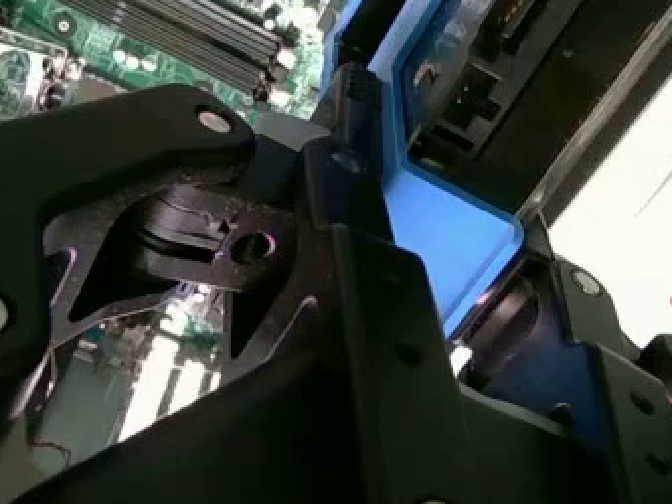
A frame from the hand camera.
How far from the camera would you say the spot at (354, 370) is (centimeters)? Answer: 7.9cm
Less than 3.5cm between the lens and the spot at (12, 329)? Answer: Nope
How far does the spot at (212, 40) sit from the spot at (147, 137) (centimeters)? Answer: 30.6cm
Compared with the spot at (635, 372), is the spot at (212, 40) farther from the camera? Answer: Yep
how far away is the spot at (147, 137) from the camera in this shot
Give it in centimeters. Answer: 9.9cm
depth of the spot at (34, 46)
Give it in centimeters. Answer: 39.6cm
What distance separates the spot at (453, 115) from the camera (centimeters)? Answer: 13.5cm
Based on this photo, what's the distance between the spot at (635, 372) and the spot at (12, 329) (centimeters)? Answer: 7.5cm
